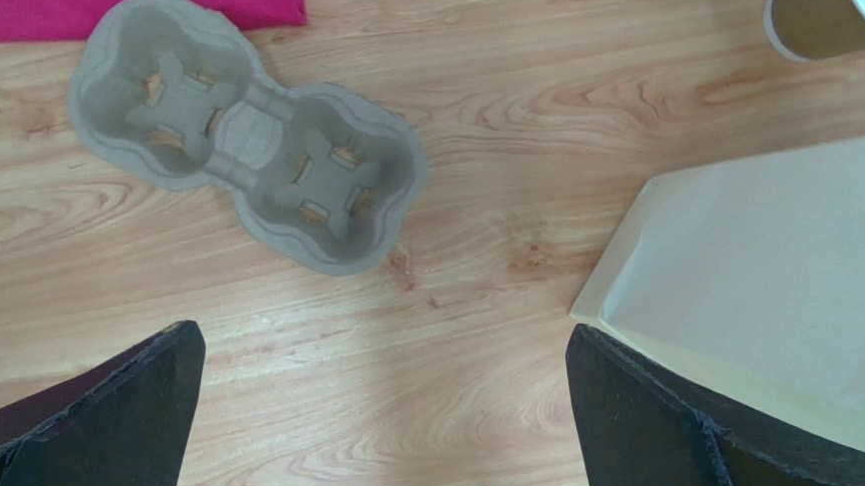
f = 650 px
How far must I translate sideways so my jaws align with the cup carrier at column 250, row 149? Round it. Tell me briefly.

3 inches to the left, more or less.

